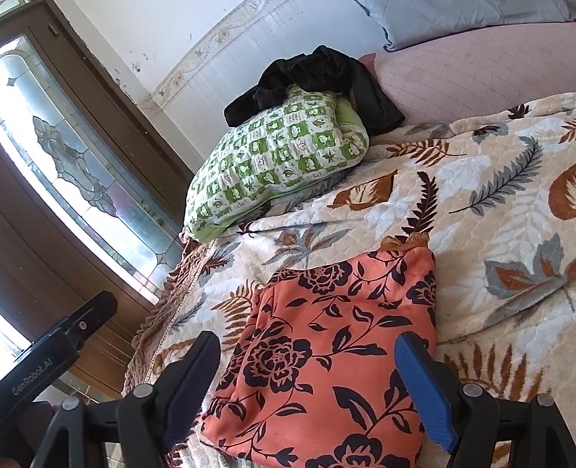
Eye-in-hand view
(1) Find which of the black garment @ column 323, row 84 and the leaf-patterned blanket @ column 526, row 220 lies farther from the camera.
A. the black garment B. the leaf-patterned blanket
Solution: A
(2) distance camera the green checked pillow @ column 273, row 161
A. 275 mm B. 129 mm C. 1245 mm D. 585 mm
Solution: D
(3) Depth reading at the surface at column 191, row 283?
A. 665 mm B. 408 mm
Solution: A
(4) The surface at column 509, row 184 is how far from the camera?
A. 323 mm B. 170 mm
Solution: A
